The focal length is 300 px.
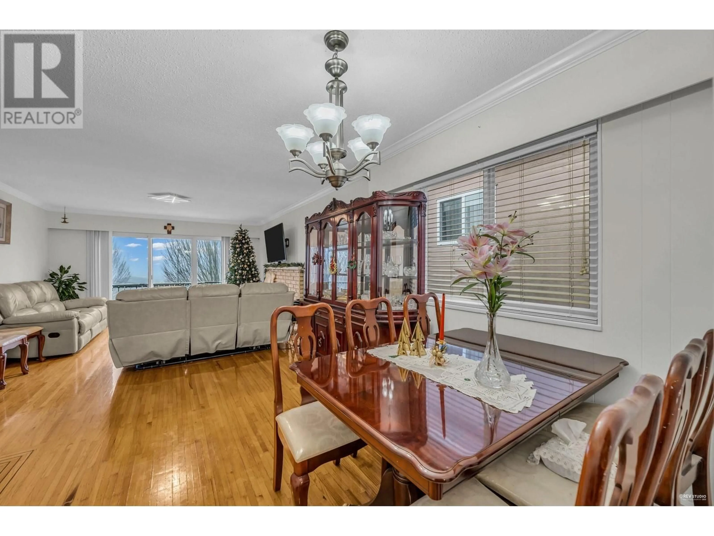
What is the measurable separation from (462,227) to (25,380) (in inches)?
183

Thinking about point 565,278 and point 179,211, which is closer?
point 565,278

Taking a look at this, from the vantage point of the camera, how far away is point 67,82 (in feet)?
6.47

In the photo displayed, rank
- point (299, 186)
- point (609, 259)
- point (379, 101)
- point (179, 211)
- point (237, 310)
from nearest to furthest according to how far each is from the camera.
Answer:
point (609, 259) → point (379, 101) → point (237, 310) → point (299, 186) → point (179, 211)

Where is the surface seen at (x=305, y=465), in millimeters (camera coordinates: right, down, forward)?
(-217, 834, 1244)

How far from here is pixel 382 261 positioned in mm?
2789

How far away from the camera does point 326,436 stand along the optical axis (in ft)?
4.32

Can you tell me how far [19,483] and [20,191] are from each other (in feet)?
17.9

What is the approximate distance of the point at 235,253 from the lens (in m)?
7.20

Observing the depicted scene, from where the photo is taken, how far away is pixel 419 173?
2.73 meters

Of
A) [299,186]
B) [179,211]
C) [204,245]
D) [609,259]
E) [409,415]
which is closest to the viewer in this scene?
[409,415]

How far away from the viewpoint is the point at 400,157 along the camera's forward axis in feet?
9.78

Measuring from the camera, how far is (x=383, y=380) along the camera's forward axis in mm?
1270

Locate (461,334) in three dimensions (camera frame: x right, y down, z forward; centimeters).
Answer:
(75, 47, 212)

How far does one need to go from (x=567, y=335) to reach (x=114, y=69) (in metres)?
3.24

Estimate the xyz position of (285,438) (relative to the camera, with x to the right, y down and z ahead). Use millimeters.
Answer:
(-333, 791, 1372)

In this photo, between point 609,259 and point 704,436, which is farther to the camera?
point 609,259

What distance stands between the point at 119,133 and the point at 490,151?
330cm

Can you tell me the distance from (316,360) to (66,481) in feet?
5.13

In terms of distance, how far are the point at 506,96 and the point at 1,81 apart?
3310 mm

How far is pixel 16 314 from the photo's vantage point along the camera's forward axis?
3.83 metres

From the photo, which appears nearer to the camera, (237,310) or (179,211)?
(237,310)

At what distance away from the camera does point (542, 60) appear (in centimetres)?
176
